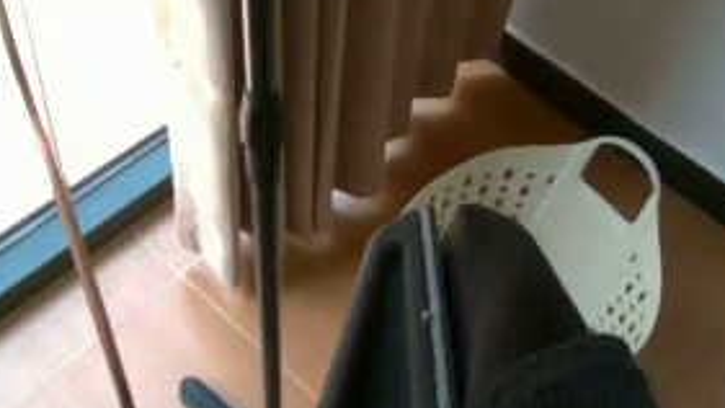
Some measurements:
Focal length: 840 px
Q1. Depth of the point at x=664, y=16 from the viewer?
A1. 153.4 cm.

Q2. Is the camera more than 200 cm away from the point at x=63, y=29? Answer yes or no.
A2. No.

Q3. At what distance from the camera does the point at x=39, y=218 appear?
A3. 141.9 cm.

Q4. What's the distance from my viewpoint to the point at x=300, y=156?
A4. 133.8 cm.

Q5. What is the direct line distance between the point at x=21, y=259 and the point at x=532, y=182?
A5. 82.8 cm.

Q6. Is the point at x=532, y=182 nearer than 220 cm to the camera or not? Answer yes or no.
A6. Yes.

